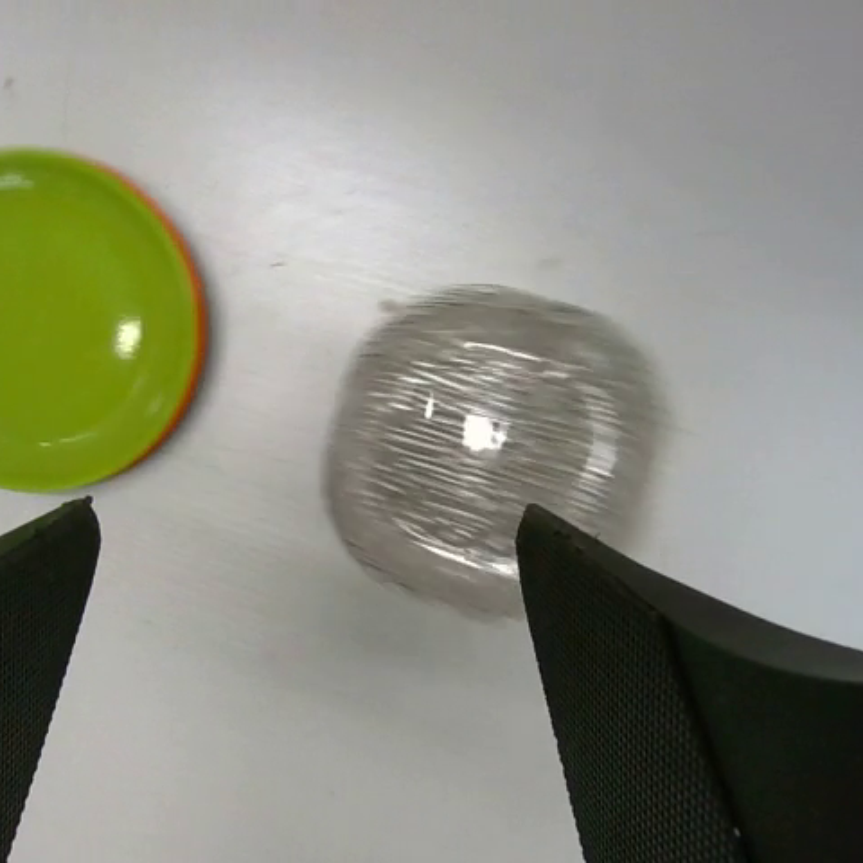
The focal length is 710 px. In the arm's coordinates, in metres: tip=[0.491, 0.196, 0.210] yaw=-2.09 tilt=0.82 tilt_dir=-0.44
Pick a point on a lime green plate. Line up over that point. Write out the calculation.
Lime green plate: at (36, 315)
Spot straight below the gripper: (355, 448)
Offset right in the image ≈ -0.154 m
Offset up in the image ≈ 0.063 m
Image right, in the arm's axes = (cos(yaw), sin(yaw)) = (cos(-2.09), sin(-2.09)) = (-0.496, -0.868)
Image up, in the arm's axes = (-sin(yaw), cos(yaw)) = (0.868, -0.496)
Move = offset right · image right + offset up · image up = -0.154 · (-0.496, -0.868) + 0.063 · (0.868, -0.496) = (0.131, 0.102) m
Target = tip + move = (0.491, 0.196) + (0.131, 0.102) = (0.622, 0.298) m
Distance to move = √(0.131² + 0.102²) = 0.166 m
Already lined up (within 0.02 m)? 0.166 ≥ 0.02, so no
